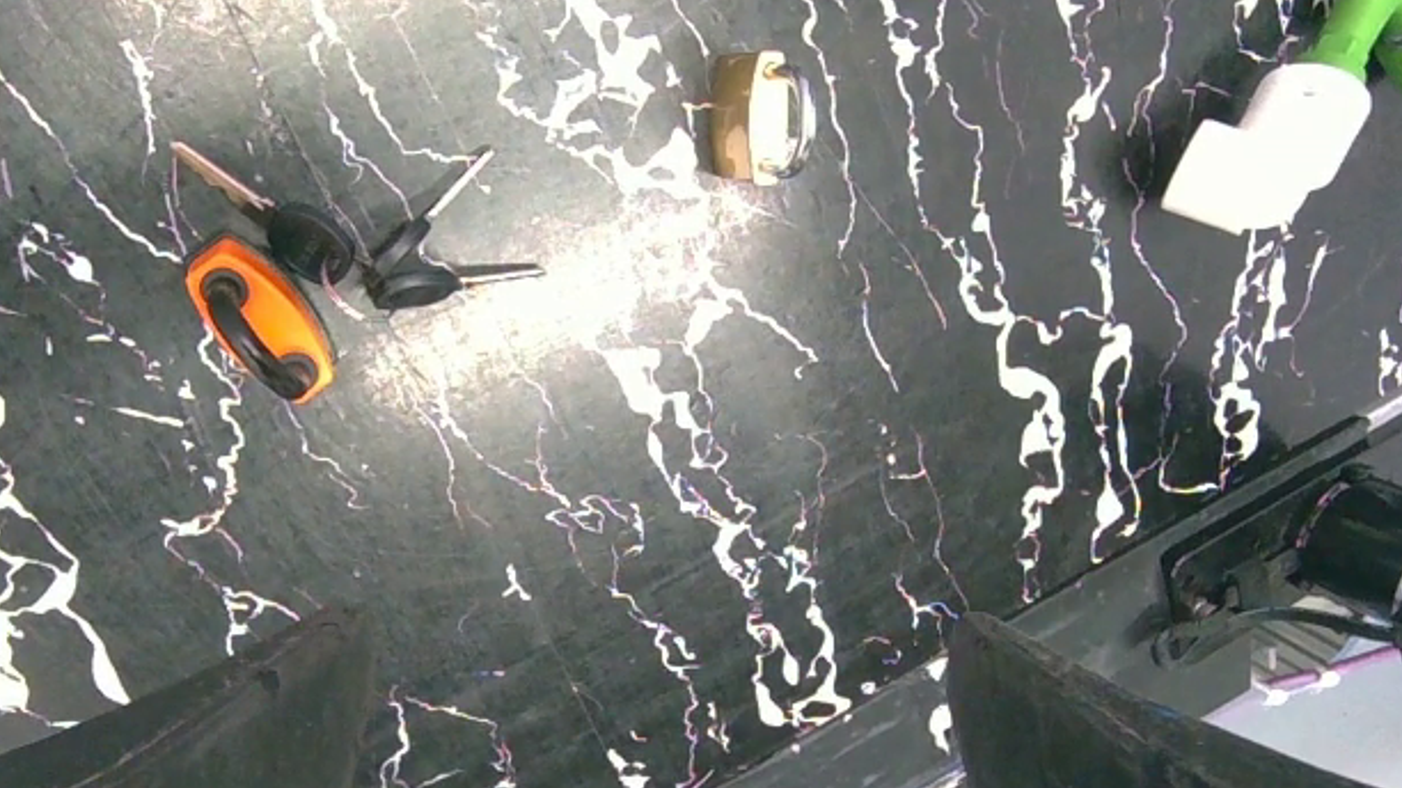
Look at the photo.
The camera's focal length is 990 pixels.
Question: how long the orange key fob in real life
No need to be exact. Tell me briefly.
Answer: 0.04 m, roughly.

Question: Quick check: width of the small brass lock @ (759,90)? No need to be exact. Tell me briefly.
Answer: Probably around 0.03 m.

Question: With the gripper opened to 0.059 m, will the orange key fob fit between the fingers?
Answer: yep

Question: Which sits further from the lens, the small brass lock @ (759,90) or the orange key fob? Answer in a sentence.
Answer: I think the small brass lock.

